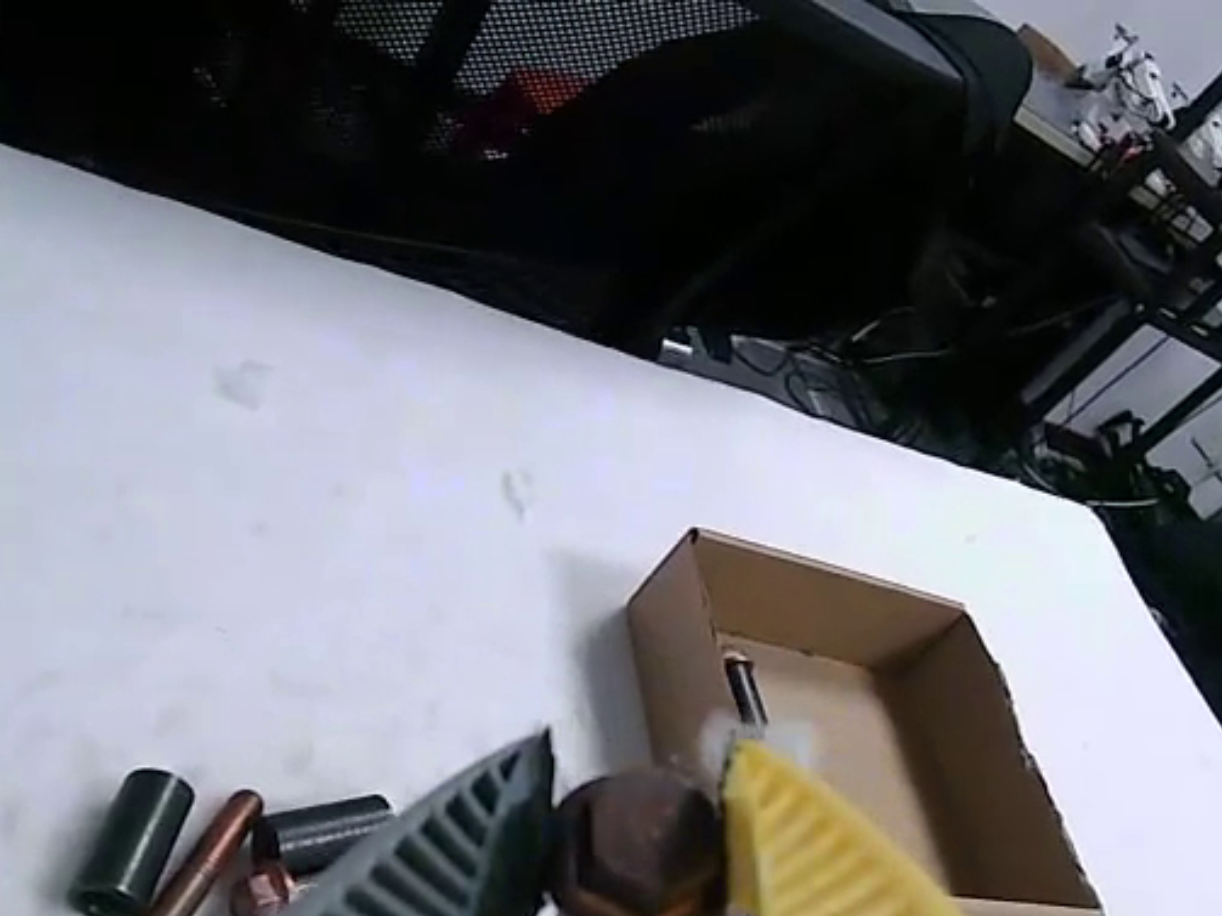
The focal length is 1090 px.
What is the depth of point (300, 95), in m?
0.574
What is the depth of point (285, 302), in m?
0.441
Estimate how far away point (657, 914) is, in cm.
11.1
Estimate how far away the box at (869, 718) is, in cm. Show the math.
True span ≈ 18.9 cm
Edges: (639, 588), (1068, 831)
Span in the image = √((1068 - 639)² + (831 - 588)²) = 493 px
Depth = focal length × true span / span in the image = 1090 × 18.9 / 493 = 41.8 cm
